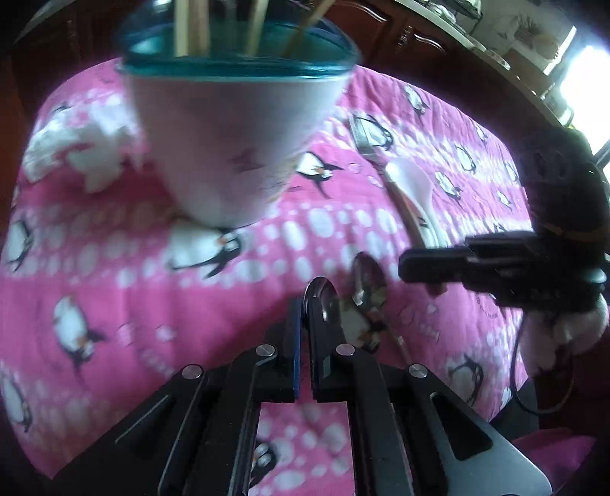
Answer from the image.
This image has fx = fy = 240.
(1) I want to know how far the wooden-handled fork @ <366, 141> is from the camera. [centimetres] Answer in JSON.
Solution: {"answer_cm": 23.8}
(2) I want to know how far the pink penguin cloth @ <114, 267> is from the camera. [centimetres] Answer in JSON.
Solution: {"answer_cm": 11.6}
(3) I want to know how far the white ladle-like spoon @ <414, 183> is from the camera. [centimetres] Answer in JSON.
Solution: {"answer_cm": 22.1}
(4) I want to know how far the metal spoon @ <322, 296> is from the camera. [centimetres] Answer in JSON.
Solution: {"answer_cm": 12.8}
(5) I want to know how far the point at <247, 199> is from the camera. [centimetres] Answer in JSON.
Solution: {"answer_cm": 12.7}
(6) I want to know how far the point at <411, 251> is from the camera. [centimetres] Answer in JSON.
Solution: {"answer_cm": 14.2}
